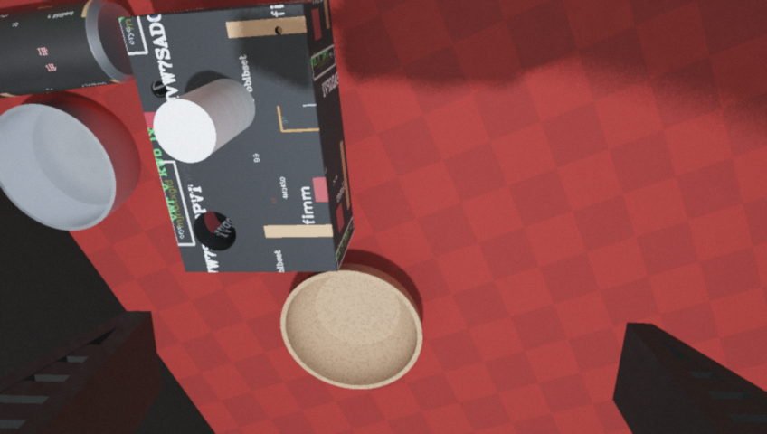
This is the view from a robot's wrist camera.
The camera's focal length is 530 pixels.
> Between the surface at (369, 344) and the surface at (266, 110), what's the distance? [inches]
8.7 inches
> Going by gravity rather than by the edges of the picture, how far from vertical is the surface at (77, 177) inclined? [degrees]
90 degrees
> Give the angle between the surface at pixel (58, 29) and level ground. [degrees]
26 degrees
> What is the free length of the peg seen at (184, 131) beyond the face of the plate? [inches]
2.2 inches
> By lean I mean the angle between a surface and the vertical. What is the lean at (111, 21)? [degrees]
0 degrees
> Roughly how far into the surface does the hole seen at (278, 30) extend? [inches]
0.2 inches
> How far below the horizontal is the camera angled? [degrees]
64 degrees
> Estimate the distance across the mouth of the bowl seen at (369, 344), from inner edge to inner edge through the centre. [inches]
4.0 inches
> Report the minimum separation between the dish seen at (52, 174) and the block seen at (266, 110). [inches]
1.9 inches
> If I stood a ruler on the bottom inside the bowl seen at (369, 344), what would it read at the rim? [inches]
1.2 inches
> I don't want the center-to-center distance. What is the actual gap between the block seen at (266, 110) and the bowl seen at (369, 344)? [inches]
0.5 inches
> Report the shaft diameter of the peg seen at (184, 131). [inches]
1.3 inches
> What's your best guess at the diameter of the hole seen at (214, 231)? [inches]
1.2 inches
